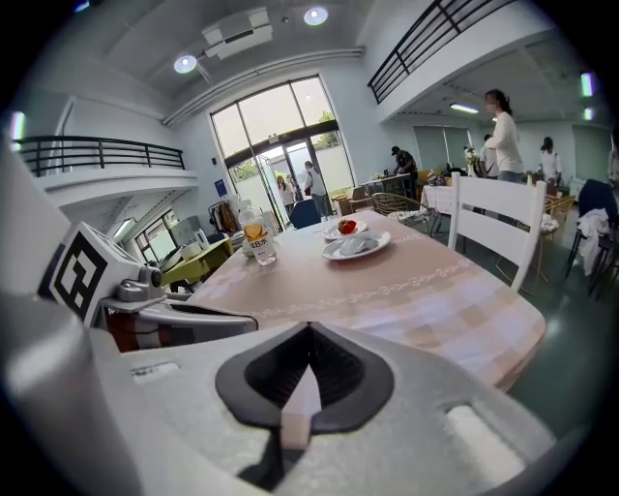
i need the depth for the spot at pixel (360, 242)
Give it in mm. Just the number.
323
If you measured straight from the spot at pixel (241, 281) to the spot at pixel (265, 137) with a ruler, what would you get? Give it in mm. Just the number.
4535
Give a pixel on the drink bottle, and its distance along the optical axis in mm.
(258, 238), 390 mm
